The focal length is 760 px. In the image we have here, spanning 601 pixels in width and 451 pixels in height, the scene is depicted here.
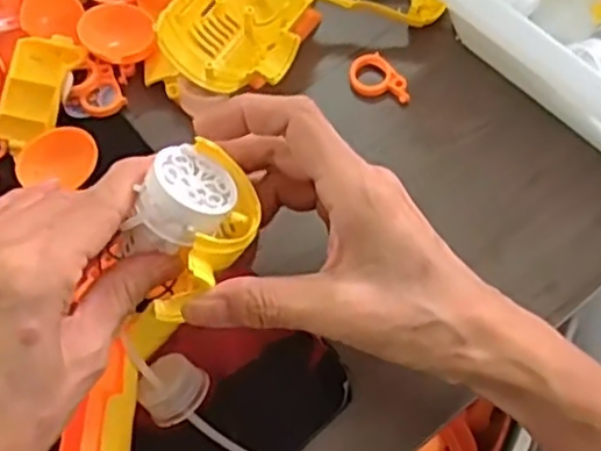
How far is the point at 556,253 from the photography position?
394 mm

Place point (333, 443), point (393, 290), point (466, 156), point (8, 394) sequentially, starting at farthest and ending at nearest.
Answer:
point (466, 156)
point (333, 443)
point (393, 290)
point (8, 394)

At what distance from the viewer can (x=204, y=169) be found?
0.310 metres

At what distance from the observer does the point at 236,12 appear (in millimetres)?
443

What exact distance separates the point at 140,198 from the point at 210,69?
15.1cm

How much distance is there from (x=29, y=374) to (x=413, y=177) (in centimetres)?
24.0

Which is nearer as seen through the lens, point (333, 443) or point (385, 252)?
point (385, 252)

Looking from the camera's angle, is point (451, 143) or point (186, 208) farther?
point (451, 143)

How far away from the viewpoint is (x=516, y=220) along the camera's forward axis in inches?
15.76

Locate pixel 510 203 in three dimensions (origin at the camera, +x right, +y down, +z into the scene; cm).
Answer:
(11.2, -1.1, 40.3)

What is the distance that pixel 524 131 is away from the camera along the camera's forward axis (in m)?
0.413

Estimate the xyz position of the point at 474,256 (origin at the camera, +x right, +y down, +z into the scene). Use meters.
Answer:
(0.093, 0.016, 0.403)

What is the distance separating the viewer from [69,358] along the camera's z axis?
27.3cm

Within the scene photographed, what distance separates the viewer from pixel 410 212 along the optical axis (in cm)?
29.4

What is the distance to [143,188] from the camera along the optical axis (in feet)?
0.983

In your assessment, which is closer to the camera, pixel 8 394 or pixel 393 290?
pixel 8 394

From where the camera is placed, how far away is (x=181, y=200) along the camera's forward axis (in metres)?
0.290

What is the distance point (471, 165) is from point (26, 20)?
0.263 meters

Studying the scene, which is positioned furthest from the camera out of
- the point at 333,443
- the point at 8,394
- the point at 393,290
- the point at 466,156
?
the point at 466,156

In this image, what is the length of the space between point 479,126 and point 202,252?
19.9 centimetres

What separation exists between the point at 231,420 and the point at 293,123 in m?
0.160

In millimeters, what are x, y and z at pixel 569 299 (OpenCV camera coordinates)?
(140, 38, 391)

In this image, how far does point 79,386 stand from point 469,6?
0.238 metres
